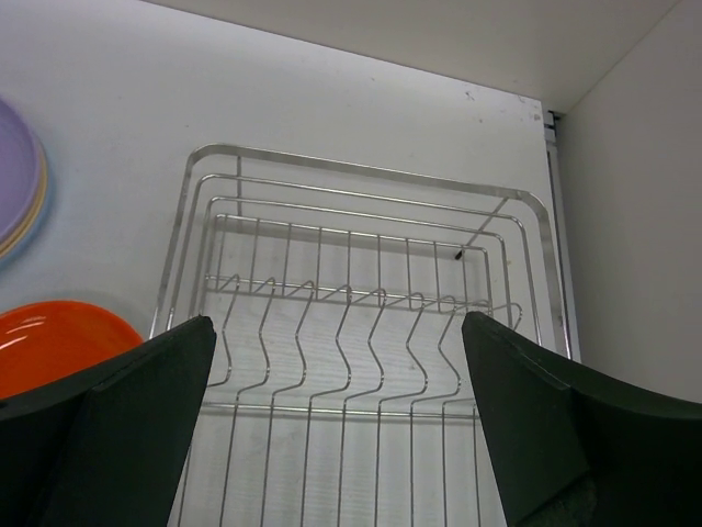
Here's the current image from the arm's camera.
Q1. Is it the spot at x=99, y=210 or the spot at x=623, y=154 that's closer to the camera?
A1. the spot at x=99, y=210

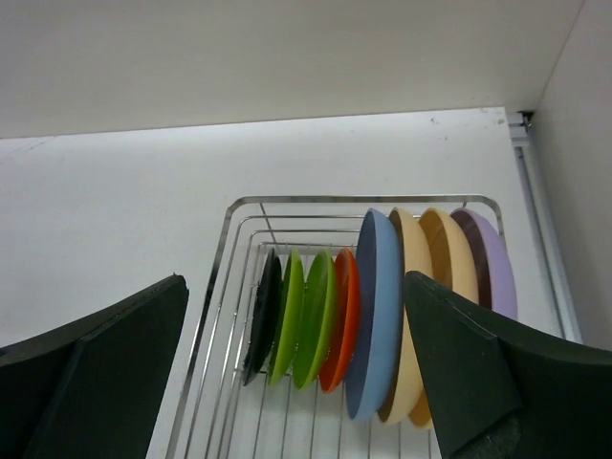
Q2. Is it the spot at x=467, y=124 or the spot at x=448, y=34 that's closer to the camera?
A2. the spot at x=448, y=34

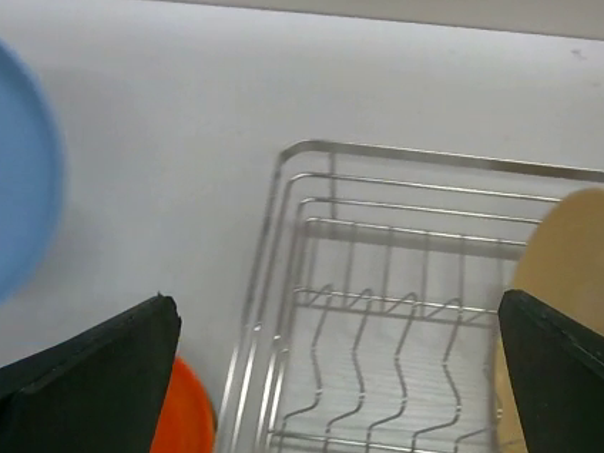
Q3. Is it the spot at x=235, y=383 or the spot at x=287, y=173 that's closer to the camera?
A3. the spot at x=235, y=383

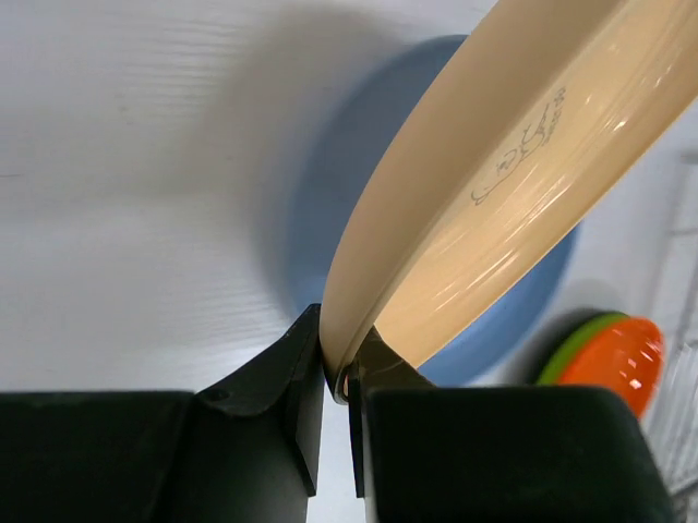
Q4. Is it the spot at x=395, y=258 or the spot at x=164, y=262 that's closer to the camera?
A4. the spot at x=395, y=258

